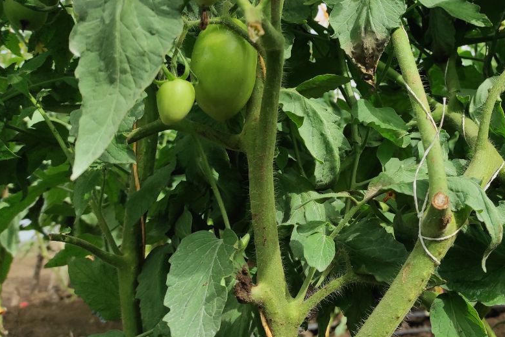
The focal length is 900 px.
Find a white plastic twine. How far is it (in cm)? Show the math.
Location: (417, 173)
Edge pixels: (407, 84), (435, 264)
Size in the image = sqrt((435 - 407)^2 + (264 - 84)^2) = 182 px
Real size ≈ 11.9 cm
Distance from the camera = focal length * real size / size in the image = 900 * 11.9 / 182 = 58.8 cm
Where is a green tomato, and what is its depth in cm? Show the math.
Location: (222, 71)
Edge pixels: (222, 26), (224, 120)
Size in the image = sqrt((224 - 222)^2 + (120 - 26)^2) = 94 px
Real size ≈ 5.8 cm
Distance from the camera = focal length * real size / size in the image = 900 * 5.8 / 94 = 55.5 cm
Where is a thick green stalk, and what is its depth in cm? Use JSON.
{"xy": [267, 218], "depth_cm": 58.6}
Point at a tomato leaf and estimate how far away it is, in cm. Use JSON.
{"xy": [198, 291], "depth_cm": 57.3}
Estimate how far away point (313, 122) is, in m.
0.648
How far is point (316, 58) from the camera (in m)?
0.764
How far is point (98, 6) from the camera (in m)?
0.487
